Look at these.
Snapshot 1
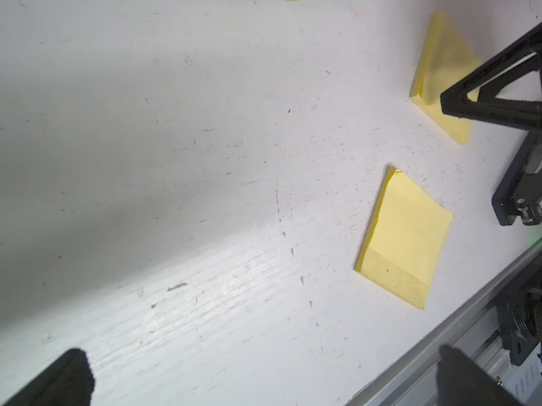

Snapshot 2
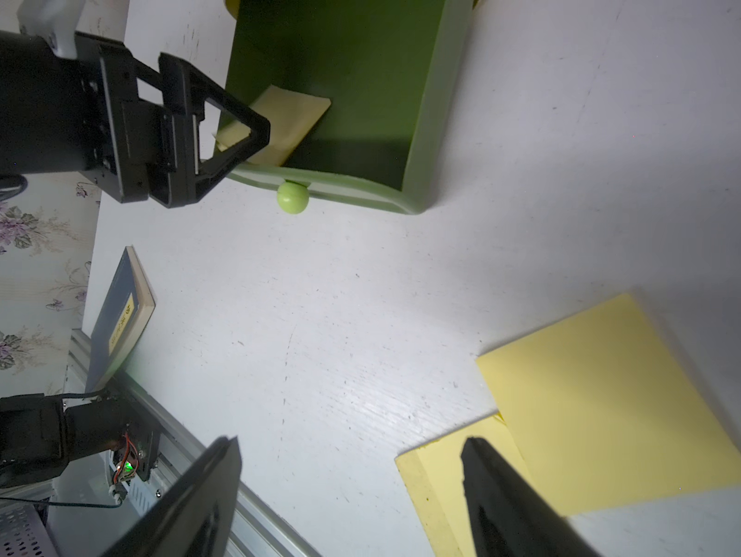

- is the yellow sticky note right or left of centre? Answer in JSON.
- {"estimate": "right"}
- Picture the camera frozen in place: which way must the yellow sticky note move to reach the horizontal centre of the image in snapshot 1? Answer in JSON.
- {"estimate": "left"}
